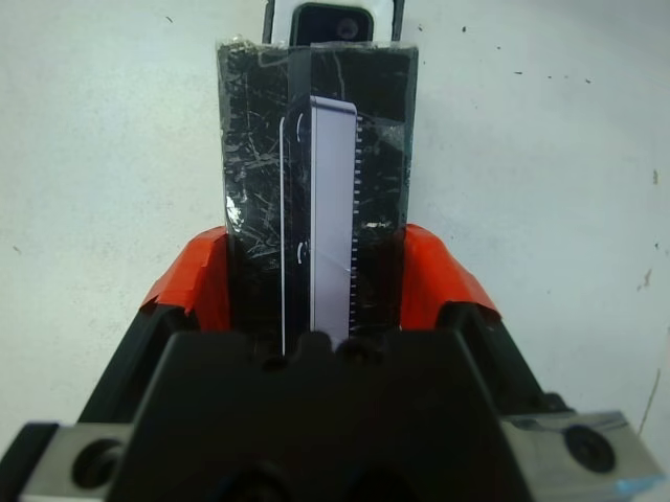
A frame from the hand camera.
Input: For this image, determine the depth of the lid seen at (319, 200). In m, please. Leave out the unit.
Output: 0.100
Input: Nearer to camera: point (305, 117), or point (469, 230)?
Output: point (305, 117)
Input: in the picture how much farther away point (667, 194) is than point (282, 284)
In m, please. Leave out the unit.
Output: 0.052
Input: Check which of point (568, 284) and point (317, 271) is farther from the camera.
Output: point (568, 284)
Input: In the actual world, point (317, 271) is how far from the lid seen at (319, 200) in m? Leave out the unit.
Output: 0.023
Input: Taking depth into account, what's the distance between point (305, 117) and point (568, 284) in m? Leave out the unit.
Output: 0.150
